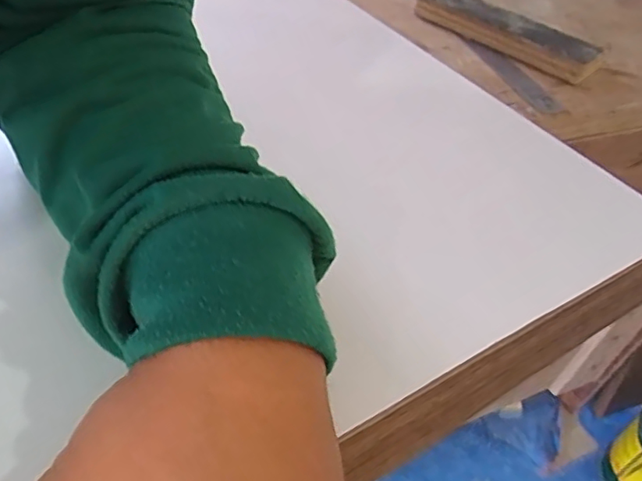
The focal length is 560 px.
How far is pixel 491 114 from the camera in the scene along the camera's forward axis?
1.436 feet

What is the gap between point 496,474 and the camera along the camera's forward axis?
106.1 centimetres

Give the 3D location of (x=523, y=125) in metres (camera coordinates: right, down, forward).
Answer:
(0.148, -0.086, 0.419)

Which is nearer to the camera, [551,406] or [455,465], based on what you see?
[455,465]

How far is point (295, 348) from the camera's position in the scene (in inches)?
6.63

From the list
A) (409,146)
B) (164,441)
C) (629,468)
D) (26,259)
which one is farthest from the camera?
(629,468)

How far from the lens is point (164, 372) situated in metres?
0.16

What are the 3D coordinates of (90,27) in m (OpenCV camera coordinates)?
(-0.107, -0.098, 0.246)

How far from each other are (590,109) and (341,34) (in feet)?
0.76

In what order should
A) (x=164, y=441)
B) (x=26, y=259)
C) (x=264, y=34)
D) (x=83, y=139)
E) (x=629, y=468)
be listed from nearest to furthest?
(x=164, y=441), (x=83, y=139), (x=26, y=259), (x=264, y=34), (x=629, y=468)

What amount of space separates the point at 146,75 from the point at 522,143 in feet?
0.98

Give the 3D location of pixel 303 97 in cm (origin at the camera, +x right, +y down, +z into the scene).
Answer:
(-2.0, -14.9, 57.0)

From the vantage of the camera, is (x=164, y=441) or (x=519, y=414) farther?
(x=519, y=414)

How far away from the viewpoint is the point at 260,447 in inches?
6.02

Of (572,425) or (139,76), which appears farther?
(572,425)

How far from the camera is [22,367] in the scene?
217 mm

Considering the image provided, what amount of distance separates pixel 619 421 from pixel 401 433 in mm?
1113

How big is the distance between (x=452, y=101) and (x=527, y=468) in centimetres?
83.4

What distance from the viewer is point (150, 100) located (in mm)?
224

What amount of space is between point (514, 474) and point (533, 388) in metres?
0.16

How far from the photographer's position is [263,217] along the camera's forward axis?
19.0 centimetres

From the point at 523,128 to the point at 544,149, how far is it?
2.2cm

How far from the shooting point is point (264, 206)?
190mm
